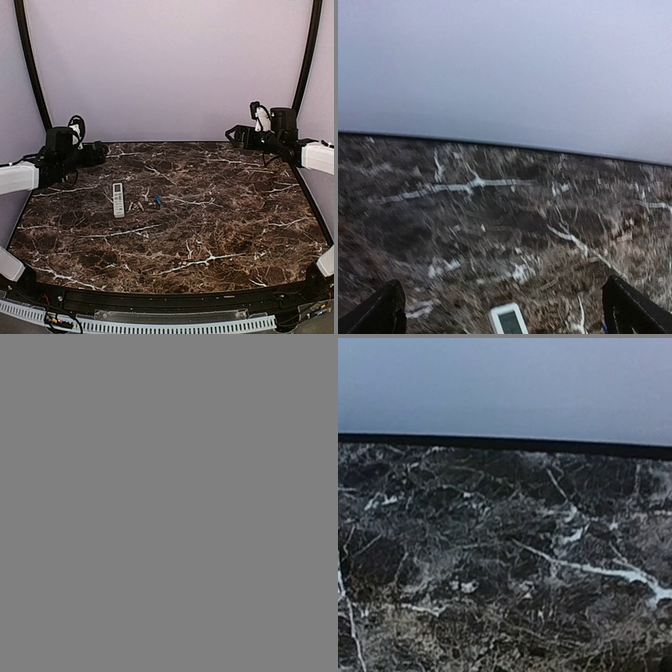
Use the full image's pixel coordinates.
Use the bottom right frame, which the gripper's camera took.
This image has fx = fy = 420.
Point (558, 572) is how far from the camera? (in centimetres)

I'd say 36.9 centimetres.

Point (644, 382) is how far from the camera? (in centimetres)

I'd say 38.0 centimetres.

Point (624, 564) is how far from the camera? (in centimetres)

I'd say 35.6 centimetres.

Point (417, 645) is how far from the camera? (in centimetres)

I'd say 35.8 centimetres.

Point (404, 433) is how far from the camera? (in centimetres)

I'd say 56.3 centimetres.

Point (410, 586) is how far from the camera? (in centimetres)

I'd say 39.9 centimetres.

